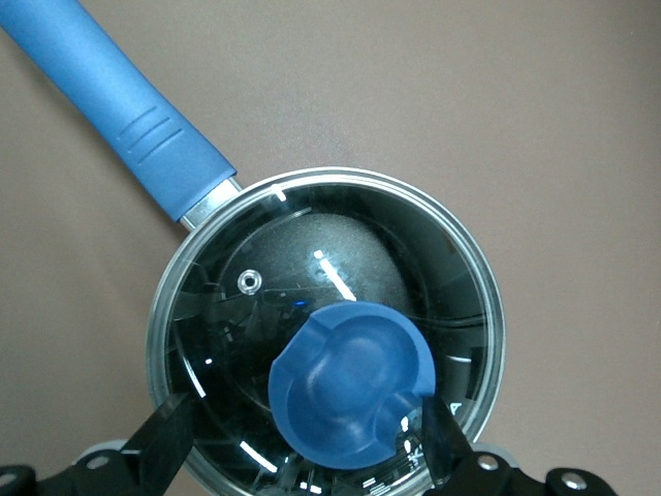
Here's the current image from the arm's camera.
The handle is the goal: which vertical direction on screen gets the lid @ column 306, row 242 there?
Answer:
up
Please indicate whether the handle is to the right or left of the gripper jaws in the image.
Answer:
left
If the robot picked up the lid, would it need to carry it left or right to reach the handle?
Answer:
left
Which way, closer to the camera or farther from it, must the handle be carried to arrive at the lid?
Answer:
farther
